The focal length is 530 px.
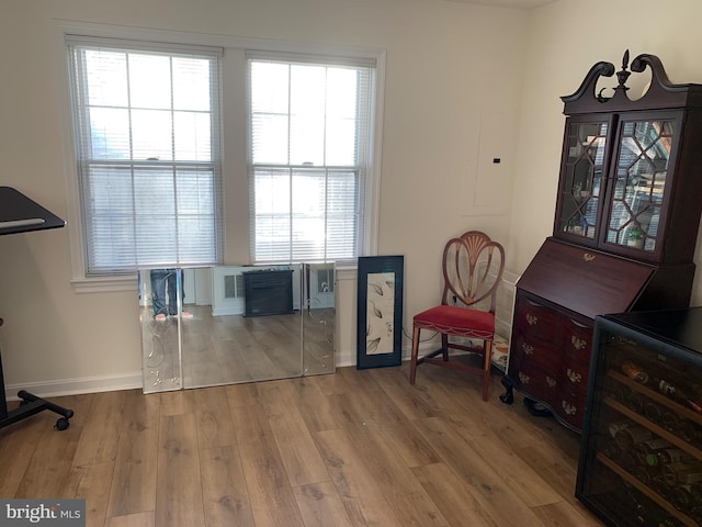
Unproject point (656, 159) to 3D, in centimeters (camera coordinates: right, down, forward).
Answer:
(147, -50, 257)

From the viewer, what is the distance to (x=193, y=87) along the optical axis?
10.8 ft

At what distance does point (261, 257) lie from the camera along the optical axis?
3.67 m

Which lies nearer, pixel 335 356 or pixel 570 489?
pixel 570 489

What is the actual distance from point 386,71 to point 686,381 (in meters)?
2.56

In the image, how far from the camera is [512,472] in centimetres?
271

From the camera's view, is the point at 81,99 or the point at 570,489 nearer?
the point at 570,489

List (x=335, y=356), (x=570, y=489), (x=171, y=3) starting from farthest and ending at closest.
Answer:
(x=335, y=356) → (x=171, y=3) → (x=570, y=489)

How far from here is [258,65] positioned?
340cm

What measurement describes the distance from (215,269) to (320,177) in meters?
0.95

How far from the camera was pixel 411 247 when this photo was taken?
3.93m

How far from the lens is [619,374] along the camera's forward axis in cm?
232

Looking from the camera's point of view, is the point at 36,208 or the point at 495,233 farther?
the point at 495,233

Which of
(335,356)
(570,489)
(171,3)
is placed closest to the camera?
(570,489)

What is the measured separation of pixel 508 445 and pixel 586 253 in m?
1.15

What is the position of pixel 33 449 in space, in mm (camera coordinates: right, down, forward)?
(-1656, 969, 2771)

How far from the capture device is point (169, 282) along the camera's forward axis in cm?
341

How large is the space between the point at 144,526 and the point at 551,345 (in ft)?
7.34

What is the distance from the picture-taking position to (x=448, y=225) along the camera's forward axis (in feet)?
13.0

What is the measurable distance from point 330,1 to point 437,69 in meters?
0.86

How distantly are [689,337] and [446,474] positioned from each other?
1284mm

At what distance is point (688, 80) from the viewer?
2693 mm

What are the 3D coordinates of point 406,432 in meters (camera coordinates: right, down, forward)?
(0.32, 0.97, 3.06)
